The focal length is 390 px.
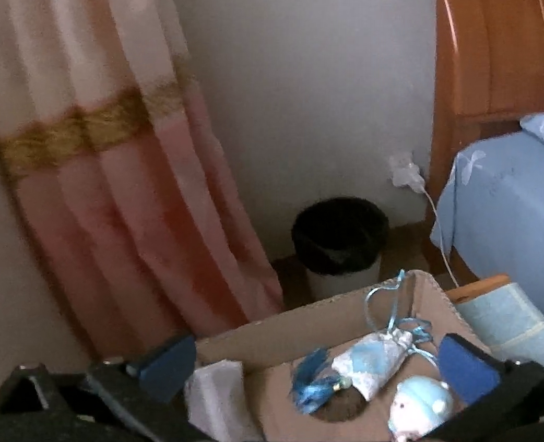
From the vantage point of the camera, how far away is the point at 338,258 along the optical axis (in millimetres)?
932

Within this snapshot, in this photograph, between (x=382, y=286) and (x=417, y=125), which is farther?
(x=417, y=125)

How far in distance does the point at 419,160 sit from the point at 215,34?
71.6 cm

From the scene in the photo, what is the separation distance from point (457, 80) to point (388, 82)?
20.5 cm

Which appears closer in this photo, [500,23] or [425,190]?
[500,23]

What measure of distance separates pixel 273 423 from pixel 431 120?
1.026 meters

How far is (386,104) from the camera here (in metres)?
1.021

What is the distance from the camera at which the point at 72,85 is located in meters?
0.446

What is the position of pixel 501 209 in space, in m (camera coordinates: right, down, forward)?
(0.522, -0.033, 0.777)

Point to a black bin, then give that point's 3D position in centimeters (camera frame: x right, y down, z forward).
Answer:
(340, 235), at (19.4, 4.0, 109.8)

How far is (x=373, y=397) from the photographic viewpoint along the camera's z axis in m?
0.298

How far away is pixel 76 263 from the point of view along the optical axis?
0.548 meters

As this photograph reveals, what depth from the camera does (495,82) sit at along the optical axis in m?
0.844

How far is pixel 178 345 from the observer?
0.376 ft

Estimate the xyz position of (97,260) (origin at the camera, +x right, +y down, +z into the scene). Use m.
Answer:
(-0.271, 0.057, 0.555)

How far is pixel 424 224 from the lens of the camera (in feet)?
4.079

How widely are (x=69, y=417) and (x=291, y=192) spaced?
1041 mm

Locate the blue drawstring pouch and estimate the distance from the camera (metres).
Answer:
(368, 367), 0.297 metres

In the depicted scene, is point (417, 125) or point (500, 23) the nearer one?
point (500, 23)
